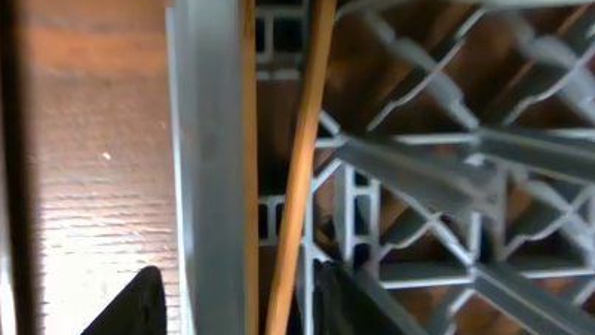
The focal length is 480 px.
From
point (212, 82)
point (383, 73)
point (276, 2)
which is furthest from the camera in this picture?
point (383, 73)

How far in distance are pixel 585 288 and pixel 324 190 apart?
0.354 feet

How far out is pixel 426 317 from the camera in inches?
8.08

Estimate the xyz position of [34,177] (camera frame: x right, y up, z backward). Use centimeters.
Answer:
(-9.9, -0.4, -17.1)

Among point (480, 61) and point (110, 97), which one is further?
point (480, 61)

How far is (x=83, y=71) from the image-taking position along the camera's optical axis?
0.169 meters

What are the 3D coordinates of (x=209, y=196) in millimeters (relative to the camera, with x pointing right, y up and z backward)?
(-16, -5, -86)

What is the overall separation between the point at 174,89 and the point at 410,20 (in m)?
0.095

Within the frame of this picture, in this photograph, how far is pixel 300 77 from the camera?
0.570ft

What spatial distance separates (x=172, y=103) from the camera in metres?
0.178

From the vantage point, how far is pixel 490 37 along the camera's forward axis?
0.645 feet

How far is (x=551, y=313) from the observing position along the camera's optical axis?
177mm

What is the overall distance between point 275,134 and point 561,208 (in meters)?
0.112

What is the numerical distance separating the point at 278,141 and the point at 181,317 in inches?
3.19

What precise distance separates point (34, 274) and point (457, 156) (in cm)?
16.7

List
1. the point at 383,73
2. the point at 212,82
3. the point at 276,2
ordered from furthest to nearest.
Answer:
the point at 383,73 → the point at 276,2 → the point at 212,82

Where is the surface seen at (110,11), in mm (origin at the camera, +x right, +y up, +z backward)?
(-69, 58, -167)

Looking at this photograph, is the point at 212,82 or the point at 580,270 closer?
the point at 212,82

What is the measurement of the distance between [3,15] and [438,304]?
200mm

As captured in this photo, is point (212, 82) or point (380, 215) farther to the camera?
point (380, 215)

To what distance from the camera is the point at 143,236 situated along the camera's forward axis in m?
0.185

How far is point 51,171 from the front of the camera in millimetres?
172

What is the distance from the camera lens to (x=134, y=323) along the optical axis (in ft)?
0.246
